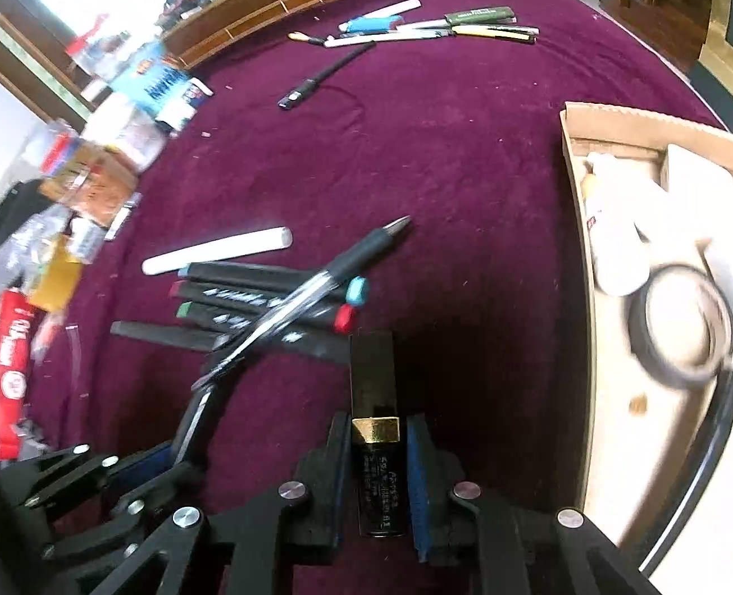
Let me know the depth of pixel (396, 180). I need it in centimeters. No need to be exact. 22 cm
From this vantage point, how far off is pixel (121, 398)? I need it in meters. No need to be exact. 0.22 m
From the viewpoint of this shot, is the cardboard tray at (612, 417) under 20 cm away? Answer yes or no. yes
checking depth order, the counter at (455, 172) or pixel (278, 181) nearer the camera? the counter at (455, 172)
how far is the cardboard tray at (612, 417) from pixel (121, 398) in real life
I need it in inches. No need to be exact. 13 in
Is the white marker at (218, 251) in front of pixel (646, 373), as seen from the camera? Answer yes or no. no
